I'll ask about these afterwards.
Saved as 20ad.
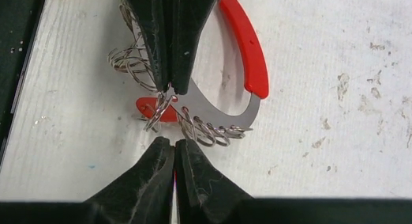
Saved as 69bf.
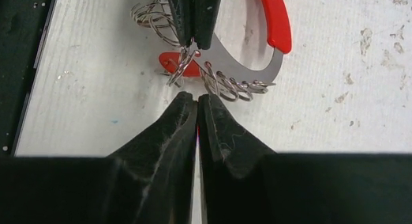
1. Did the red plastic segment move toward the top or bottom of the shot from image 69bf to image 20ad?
bottom
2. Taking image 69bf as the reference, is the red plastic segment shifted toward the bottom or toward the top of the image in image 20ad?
toward the bottom
